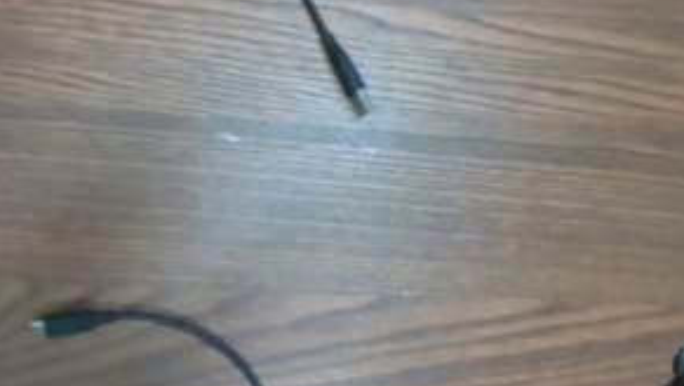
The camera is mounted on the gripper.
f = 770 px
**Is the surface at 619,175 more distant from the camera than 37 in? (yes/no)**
no

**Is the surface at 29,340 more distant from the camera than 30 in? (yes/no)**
no

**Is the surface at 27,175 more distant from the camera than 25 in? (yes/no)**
no

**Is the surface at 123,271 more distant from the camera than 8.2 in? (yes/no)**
yes

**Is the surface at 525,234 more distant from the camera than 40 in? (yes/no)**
no

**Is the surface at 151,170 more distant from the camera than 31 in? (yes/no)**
no

